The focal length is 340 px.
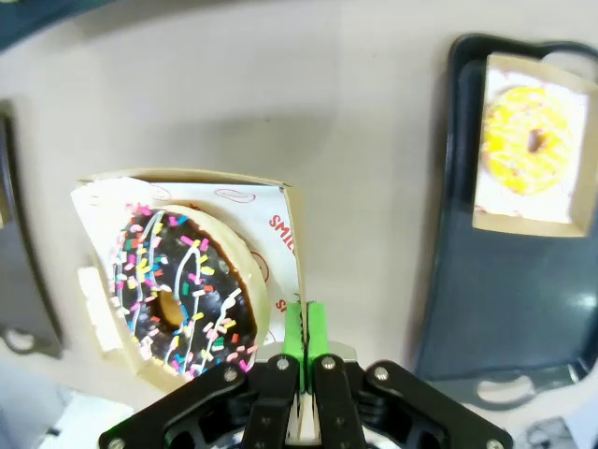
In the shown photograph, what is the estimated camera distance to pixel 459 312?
0.322 meters

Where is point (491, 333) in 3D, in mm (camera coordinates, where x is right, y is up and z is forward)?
(215, -112, 328)

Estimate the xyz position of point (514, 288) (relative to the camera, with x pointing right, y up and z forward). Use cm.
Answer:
(22.7, -5.8, 30.7)

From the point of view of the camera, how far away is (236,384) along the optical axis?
0.092 m

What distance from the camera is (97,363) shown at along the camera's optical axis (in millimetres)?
427

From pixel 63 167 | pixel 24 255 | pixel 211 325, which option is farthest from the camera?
pixel 24 255

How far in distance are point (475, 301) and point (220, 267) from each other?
0.931ft

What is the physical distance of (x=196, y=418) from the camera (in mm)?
81

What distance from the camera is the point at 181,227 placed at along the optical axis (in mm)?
139

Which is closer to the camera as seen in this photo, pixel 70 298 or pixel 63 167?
pixel 63 167

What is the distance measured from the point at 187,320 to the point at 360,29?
25.5 cm

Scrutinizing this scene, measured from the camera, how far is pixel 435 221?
0.297 m

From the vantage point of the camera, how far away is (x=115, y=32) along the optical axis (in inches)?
10.33

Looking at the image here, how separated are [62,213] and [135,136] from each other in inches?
5.97

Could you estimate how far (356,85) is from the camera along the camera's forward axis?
26.4 cm

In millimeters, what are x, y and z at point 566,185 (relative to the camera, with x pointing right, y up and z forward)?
(255, 46, 251)

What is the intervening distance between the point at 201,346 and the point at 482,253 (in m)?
0.269

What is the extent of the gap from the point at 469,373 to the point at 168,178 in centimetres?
38.8

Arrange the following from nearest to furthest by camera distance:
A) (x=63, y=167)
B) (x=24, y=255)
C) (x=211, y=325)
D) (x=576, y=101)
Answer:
(x=211, y=325) → (x=576, y=101) → (x=63, y=167) → (x=24, y=255)

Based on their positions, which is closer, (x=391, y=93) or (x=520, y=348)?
(x=391, y=93)

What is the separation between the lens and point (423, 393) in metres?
0.091

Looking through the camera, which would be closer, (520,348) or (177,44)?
(177,44)

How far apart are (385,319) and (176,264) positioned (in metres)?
0.256
